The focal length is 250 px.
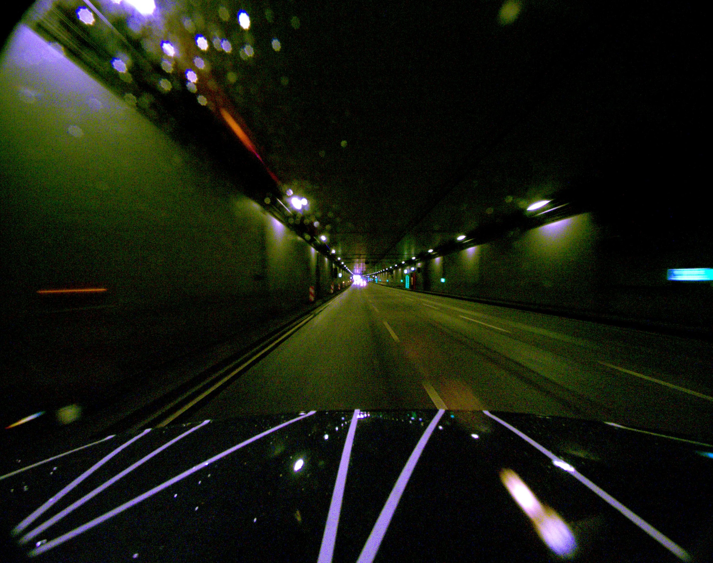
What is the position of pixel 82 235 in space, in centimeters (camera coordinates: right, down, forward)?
(-352, -63, 320)

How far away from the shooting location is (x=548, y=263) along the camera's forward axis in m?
11.9

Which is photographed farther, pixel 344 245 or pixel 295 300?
pixel 344 245

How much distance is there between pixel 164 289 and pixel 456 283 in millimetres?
22339

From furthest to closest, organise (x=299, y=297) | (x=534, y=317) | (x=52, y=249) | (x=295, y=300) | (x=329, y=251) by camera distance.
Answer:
1. (x=329, y=251)
2. (x=299, y=297)
3. (x=295, y=300)
4. (x=534, y=317)
5. (x=52, y=249)

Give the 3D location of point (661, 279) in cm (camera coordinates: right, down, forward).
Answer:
(897, -15, 740)

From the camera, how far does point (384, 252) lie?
28290mm

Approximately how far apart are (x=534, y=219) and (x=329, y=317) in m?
11.5

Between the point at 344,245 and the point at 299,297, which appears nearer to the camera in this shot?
the point at 299,297

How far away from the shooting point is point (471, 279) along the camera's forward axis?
65.2 ft

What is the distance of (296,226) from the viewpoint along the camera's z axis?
13411 millimetres

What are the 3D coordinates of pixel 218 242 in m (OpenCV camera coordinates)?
(-3.51, -1.04, 6.30)

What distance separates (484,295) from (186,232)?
17.9 metres

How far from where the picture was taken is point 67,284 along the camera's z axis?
3.03 meters

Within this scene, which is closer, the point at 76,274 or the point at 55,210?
the point at 55,210

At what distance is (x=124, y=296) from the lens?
377cm

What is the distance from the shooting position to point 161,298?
4.46 meters

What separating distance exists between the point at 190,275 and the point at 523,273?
15093 millimetres

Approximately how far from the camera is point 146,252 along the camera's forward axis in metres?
4.16

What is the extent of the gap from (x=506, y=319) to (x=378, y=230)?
9012 mm

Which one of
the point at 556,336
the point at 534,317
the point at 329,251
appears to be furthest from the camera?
the point at 329,251

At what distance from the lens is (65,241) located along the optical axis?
301 centimetres

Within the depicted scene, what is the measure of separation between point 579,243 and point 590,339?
479 cm
